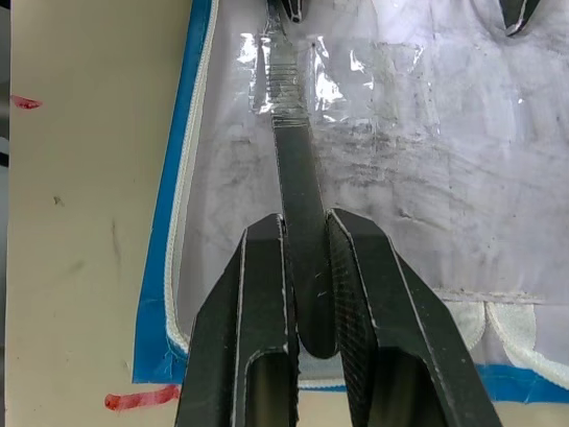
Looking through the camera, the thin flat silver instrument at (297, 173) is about 11.2 cm away.
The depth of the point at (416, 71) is 13.1 cm.
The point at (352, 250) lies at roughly 7.7 cm from the camera.
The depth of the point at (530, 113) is 12.8 cm.
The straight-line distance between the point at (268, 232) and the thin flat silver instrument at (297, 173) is 3.3 cm.
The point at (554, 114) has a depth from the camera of 12.8 cm.
